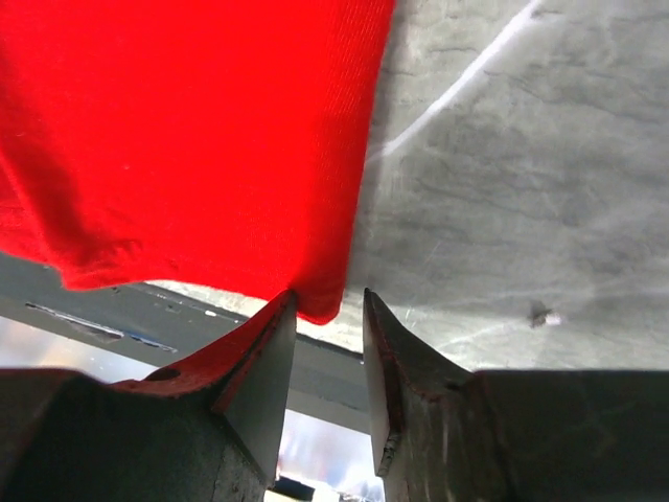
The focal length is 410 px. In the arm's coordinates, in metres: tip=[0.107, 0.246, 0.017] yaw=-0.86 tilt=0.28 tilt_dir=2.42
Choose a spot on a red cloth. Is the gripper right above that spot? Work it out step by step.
Red cloth: at (182, 140)
Where the gripper would land: (328, 299)
Offset right in the picture: about -0.039 m
Offset up in the picture: about 0.062 m
Picture right, in the arm's axes = (cos(yaw), sin(yaw)) = (cos(-0.86), sin(-0.86)) = (0.652, -0.758)
Picture up, in the arm's axes = (-sin(yaw), cos(yaw)) = (0.758, 0.652)
Move = offset right * picture right + offset up * picture up = -0.039 * (0.652, -0.758) + 0.062 * (0.758, 0.652) = (0.022, 0.070) m
Goal = tip + move = (0.107, 0.246) + (0.022, 0.070) = (0.129, 0.316) m
Distance to move = sqrt(0.022^2 + 0.070^2) = 0.073 m
Lined up (within 0.02 m)? 0.073 >= 0.02, so no
